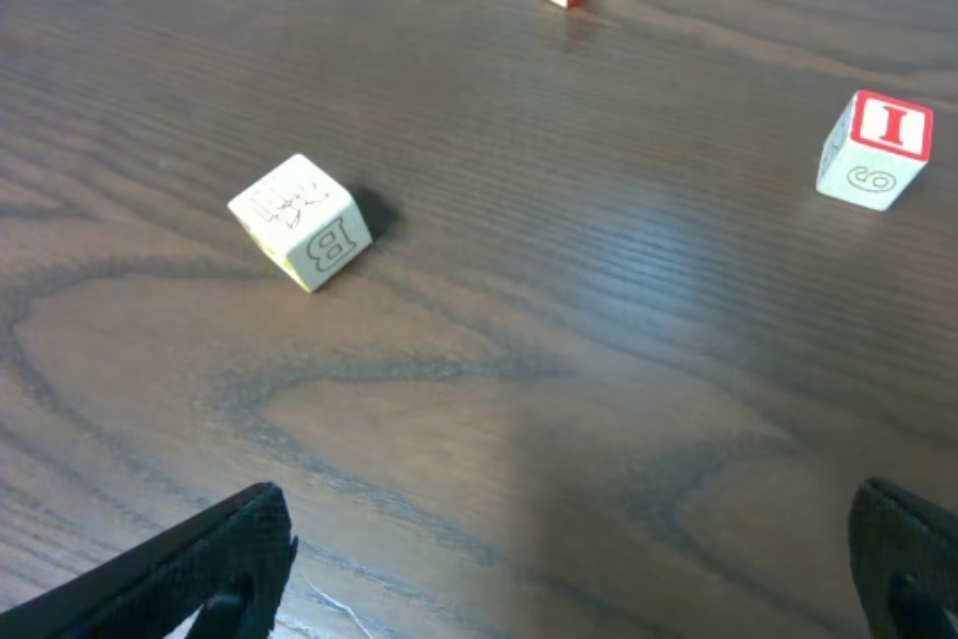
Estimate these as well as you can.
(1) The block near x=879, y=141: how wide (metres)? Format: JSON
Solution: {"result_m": 0.037}
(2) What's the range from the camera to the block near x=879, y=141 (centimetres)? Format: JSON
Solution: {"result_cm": 21.1}
